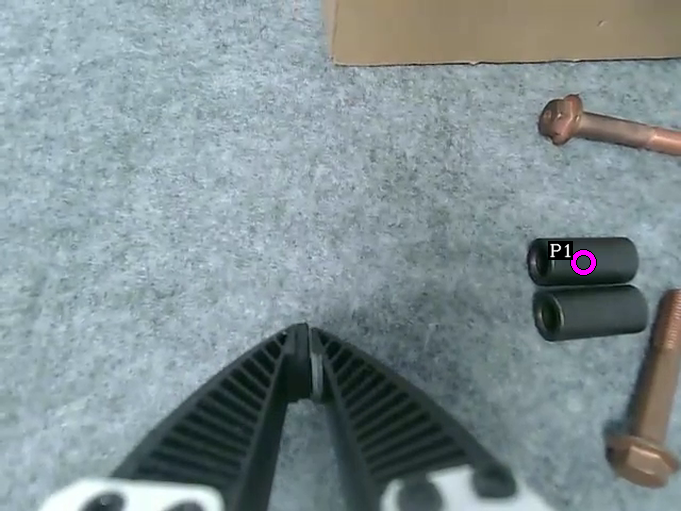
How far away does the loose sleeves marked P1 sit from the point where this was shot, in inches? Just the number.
6.8
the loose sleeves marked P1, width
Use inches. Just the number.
0.7
